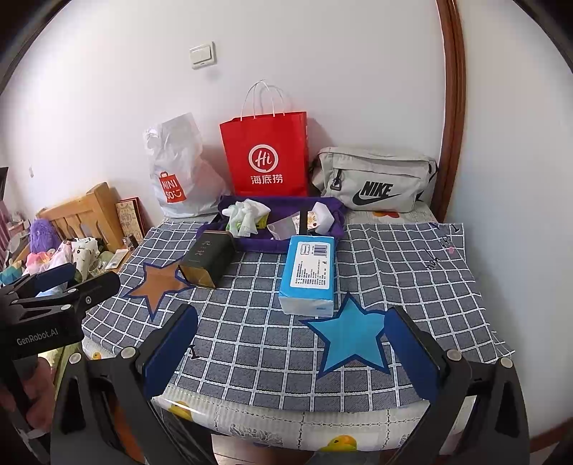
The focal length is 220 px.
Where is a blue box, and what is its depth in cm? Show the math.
Position in the image: (307, 283)
Endpoints: (282, 275), (334, 276)
Apparent size = √((334 - 282)² + (276 - 275)²) = 52 px
Physical size ≈ 8.8 cm
Depth = focal length · physical size / apparent size = 220 · 8.8 / 52 = 37.2 cm
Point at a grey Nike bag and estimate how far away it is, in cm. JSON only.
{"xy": [367, 180], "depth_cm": 57.0}
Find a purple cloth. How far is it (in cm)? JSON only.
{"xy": [283, 207], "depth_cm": 64.9}
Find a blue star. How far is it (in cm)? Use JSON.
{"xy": [351, 334], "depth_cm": 33.2}
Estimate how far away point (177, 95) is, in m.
0.564
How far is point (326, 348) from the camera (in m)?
0.320
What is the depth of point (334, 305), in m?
0.388
